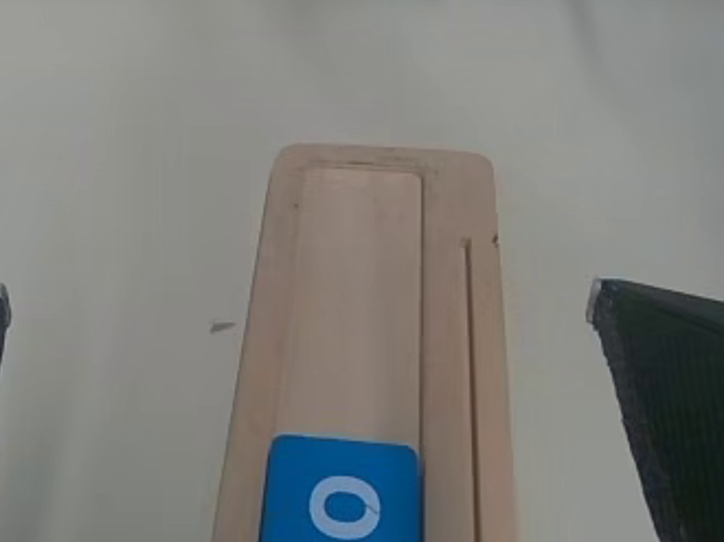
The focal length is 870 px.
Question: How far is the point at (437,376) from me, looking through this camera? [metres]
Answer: 0.199 metres

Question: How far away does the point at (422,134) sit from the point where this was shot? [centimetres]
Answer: 25.6 centimetres

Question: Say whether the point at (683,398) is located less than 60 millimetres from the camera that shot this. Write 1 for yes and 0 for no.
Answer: 0

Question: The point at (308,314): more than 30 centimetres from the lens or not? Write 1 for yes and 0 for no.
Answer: 0

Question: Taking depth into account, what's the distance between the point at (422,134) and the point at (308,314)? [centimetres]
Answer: 7.5 centimetres

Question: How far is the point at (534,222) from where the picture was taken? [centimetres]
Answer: 23.6 centimetres

